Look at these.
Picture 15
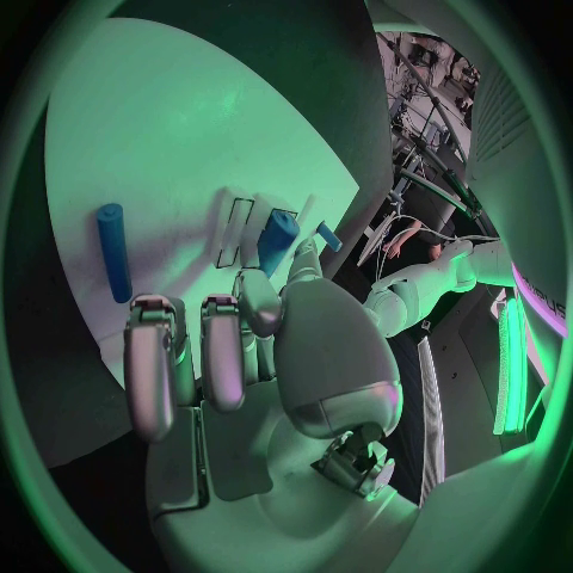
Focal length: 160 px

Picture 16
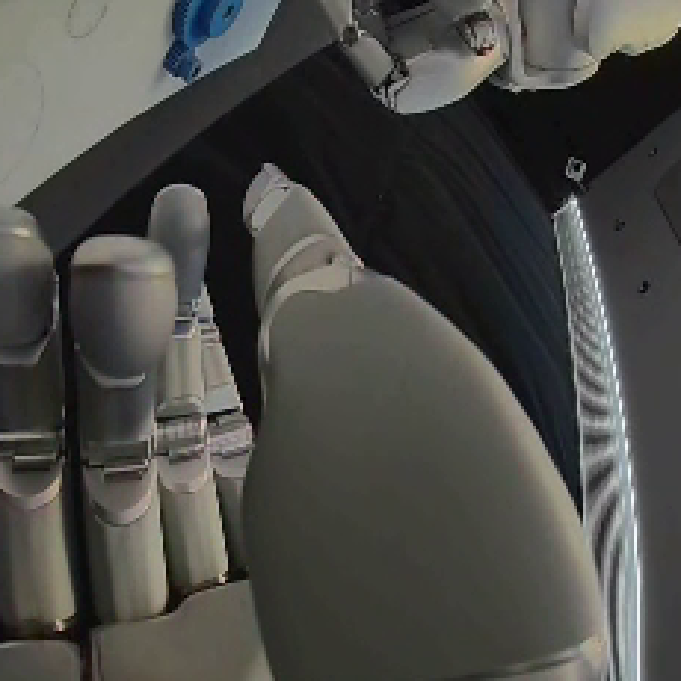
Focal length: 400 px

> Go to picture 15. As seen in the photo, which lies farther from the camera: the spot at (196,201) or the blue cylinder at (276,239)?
the blue cylinder at (276,239)
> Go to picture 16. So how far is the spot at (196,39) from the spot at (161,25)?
2.7 centimeters
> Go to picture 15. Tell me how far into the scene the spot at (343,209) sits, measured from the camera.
28.9 centimeters
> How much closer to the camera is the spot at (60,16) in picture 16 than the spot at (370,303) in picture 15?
22.0 centimeters
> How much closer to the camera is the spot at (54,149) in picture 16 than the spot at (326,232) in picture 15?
6.1 centimeters
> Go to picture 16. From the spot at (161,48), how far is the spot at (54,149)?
8.5 centimeters
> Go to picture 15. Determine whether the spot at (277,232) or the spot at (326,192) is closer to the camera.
the spot at (277,232)
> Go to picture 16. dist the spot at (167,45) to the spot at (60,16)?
10.4 centimeters
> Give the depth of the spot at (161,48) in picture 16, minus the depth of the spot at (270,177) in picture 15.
8.1 centimeters
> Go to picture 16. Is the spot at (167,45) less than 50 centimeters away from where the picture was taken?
yes
